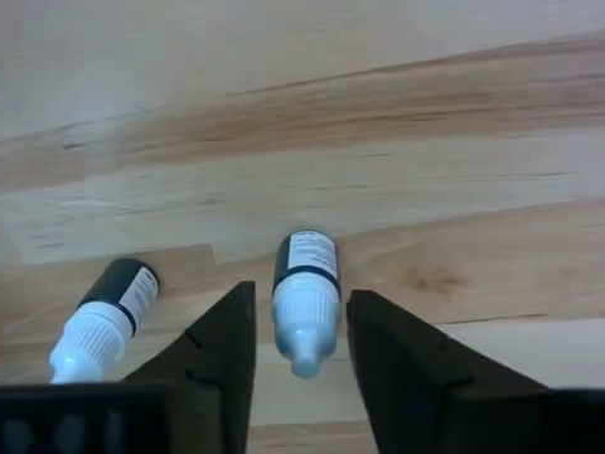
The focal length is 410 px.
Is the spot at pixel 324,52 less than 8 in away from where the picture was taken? yes
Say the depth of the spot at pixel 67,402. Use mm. 34 mm
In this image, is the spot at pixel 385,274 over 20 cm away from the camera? no
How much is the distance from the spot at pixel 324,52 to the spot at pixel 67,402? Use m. 0.095 m
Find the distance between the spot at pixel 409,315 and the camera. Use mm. 88 mm
